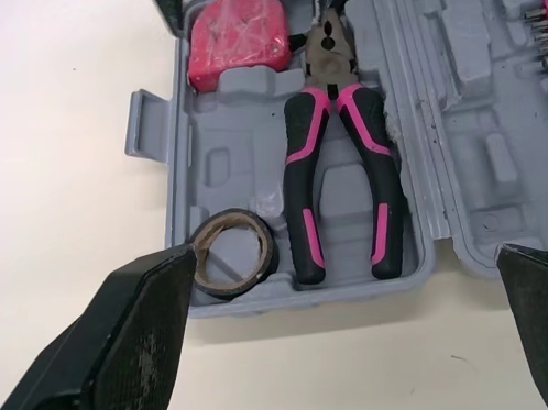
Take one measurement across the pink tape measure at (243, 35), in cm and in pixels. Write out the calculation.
Physical size ~ 5.8 cm
Edge pixels: (189, 52), (286, 22)
Apparent size = sqrt((286 - 189)**2 + (52 - 22)**2) = 102 px
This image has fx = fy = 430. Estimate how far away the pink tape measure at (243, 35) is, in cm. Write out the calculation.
Distance from the camera = focal length * physical size / apparent size = 430 * 5.8 / 102 = 24.5 cm
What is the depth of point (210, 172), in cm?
22.7
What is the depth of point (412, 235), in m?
0.190
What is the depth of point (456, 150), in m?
0.200
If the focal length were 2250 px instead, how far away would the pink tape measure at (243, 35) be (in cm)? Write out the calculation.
Distance from the camera = focal length * physical size / apparent size = 2250 * 5.8 / 102 = 127.9 cm
